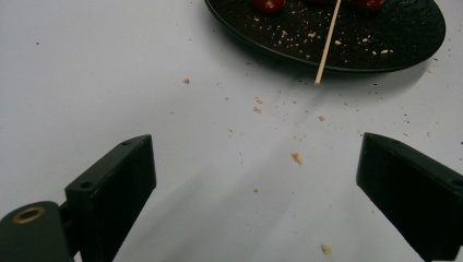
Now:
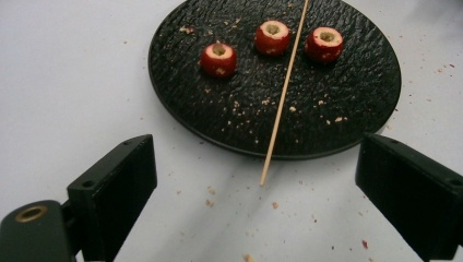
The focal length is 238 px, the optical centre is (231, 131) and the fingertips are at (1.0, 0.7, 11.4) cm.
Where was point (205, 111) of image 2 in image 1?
[256, 32]
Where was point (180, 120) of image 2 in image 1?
[235, 31]
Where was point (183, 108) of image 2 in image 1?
[237, 25]
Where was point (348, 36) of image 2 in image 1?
out of view
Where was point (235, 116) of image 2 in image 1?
[284, 40]
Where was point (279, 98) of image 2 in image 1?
[326, 33]
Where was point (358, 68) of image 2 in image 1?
[400, 18]
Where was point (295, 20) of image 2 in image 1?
out of view
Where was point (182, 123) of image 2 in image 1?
[237, 34]
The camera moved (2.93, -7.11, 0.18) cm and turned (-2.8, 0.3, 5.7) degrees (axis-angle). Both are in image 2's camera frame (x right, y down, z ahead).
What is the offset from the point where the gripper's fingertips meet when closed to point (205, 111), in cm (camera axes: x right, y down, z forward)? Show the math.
Match in image 1: (256, 32)
Lens distortion: small
Without the rotation = (256, 32) rotated by (2.8, -0.3, -5.7) degrees = (245, 16)
Parallax in y = 16 - 111 = -95 px
Pixels from centre = 16 - 131 = -115 px
Depth = (focal length × move down - pixels from centre × move ahead) / parallax = (238 × (-7.11) - (-115) × 0.18) / (-95) = (-1692.18 - (-20.7)) / (-95) = -1671.48 / (-95) = 17.6 cm
Right of the camera = (x - centre x) × depth / focal length = (205 - 231) × 17.6 / 238 = -1.9 cm
Down from the camera = (y - centre y) × depth / focal length = (111 - 131) × 17.6 / 238 = -1.5 cm
Offset = (right, down, depth) - fingertips = (-1.9, -1.5, 17.6) - (1.0, 0.7, 11.4) = (-2.9, -2.2, 6.2) cm
Between the fingers? no
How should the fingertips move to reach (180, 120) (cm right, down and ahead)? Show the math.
Match in image 1: (235, 31)
Lens distortion: small
Without the rotation = (235, 31) rotated by (2.8, -0.3, -5.7) degrees = (223, 17)
Parallax in y = 17 - 120 = -103 px
Pixels from centre = 17 - 131 = -114 px
Depth = (focal length × move down - pixels from centre × move ahead) / parallax = (238 × (-7.11) - (-114) × 0.18) / (-103) = (-1692.18 - (-20.52)) / (-103) = -1671.66 / (-103) = 16.2 cm
Right of the camera = (x - centre x) × depth / focal length = (180 - 231) × 16.2 / 238 = -3.5 cm
Down from the camera = (y - centre y) × depth / focal length = (120 - 131) × 16.2 / 238 = -0.7 cm
Offset = (right, down, depth) - fingertips = (-3.5, -0.7, 16.2) - (1.0, 0.7, 11.4) = (-4.5, -1.4, 4.8) cm
Between the fingers? no
